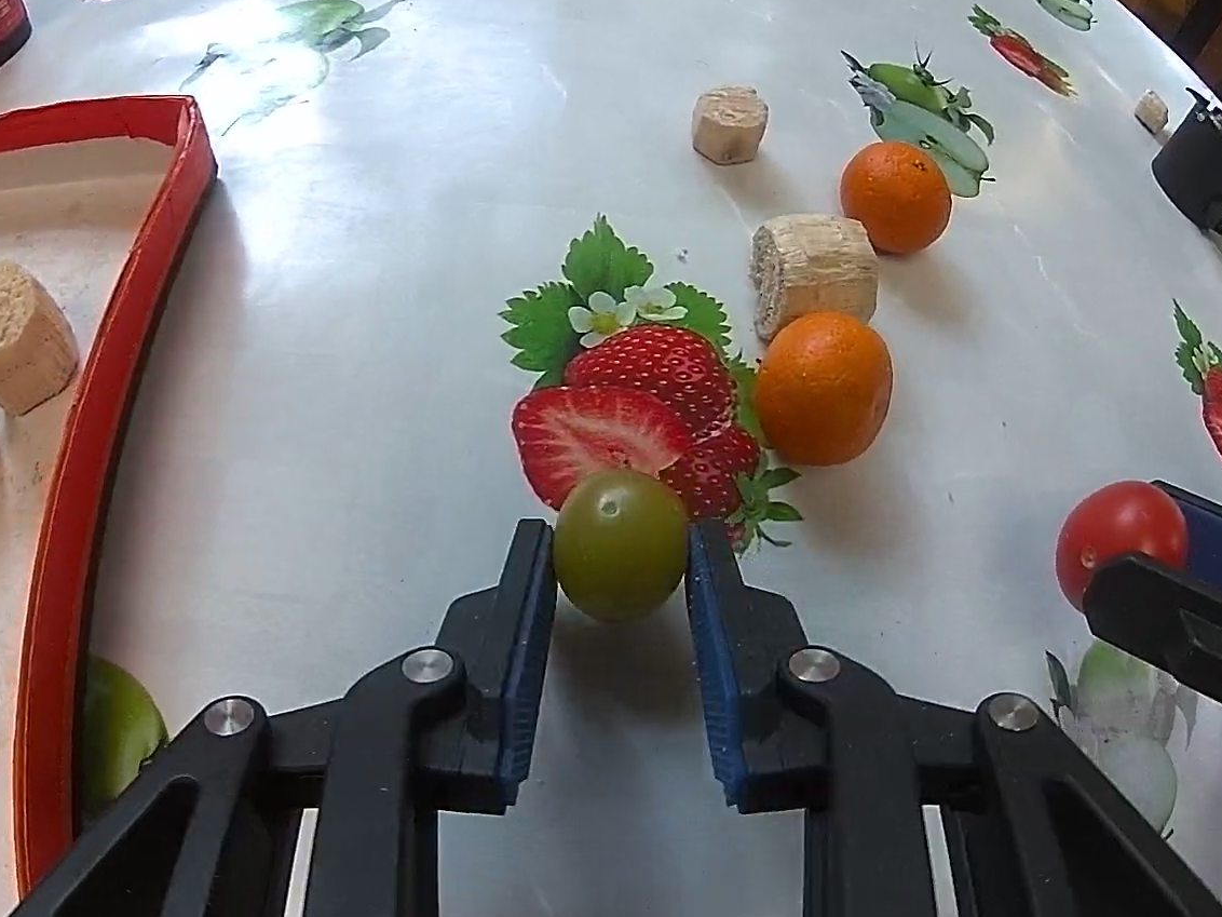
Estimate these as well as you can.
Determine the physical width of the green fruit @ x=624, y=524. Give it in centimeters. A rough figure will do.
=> 2 cm.
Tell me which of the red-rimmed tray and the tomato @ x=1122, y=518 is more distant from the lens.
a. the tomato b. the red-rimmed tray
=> b. the red-rimmed tray
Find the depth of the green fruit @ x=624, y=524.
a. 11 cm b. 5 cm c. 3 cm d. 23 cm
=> a. 11 cm
